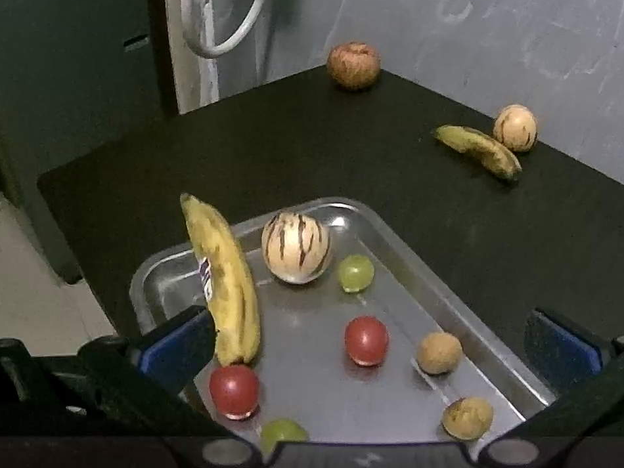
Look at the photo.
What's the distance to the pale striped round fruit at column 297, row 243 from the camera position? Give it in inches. Approx. 13.0 inches
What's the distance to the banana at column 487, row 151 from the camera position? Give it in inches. Approx. 19.1 inches
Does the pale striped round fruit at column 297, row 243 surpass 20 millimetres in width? Yes
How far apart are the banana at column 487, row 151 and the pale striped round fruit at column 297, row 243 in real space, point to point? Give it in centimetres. Approx. 24.1 centimetres
